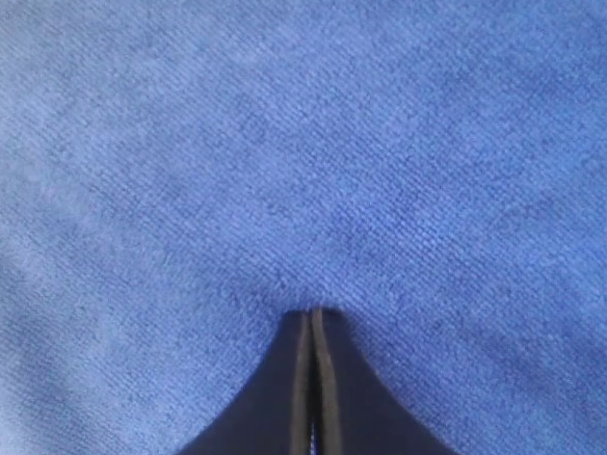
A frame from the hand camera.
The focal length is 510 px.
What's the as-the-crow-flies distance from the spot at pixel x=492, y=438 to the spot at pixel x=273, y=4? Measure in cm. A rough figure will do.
10
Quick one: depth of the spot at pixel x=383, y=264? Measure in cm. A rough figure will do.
11
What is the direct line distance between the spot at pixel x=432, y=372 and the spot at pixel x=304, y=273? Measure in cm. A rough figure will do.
3
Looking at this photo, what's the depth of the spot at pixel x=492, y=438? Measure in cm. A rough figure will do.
11
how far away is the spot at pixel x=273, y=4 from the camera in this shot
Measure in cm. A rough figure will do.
10
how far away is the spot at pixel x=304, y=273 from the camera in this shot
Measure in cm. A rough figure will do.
11
